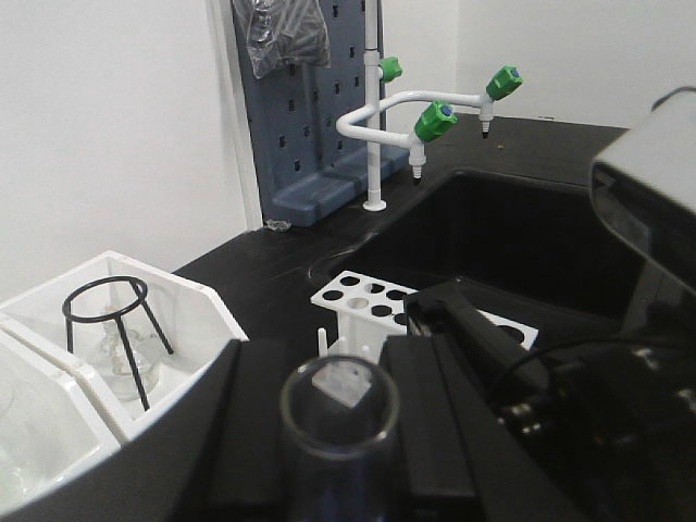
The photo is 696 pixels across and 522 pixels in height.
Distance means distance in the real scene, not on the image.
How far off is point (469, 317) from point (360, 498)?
0.208m

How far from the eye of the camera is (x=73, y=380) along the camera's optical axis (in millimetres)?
455

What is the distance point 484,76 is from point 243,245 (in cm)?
93.5

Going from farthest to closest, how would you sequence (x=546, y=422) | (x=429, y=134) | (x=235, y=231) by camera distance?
(x=235, y=231) > (x=429, y=134) > (x=546, y=422)

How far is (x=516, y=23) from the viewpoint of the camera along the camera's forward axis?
138.7 centimetres

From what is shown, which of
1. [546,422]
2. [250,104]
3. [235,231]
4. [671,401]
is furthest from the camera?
[235,231]

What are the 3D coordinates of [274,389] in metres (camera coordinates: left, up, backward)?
(0.012, -0.027, -0.096)

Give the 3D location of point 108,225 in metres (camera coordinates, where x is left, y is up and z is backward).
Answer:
(0.319, 0.018, -0.728)

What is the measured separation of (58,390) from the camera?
0.453m

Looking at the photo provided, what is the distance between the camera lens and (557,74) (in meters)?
1.392

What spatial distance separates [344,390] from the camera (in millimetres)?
91

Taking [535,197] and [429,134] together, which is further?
[535,197]

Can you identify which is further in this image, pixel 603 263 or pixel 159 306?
pixel 603 263

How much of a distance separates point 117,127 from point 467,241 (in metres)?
0.713

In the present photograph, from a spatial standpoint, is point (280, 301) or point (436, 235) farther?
point (436, 235)

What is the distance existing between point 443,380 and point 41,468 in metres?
0.527

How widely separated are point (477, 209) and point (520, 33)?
585 mm

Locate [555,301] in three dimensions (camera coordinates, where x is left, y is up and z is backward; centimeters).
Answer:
(-40.2, -11.9, -102.6)

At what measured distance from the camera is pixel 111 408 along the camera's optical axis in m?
0.461

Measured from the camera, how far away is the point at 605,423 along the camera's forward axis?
0.170 m

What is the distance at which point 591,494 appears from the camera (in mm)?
181

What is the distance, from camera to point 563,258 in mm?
993

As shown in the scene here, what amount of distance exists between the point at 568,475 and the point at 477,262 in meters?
0.947
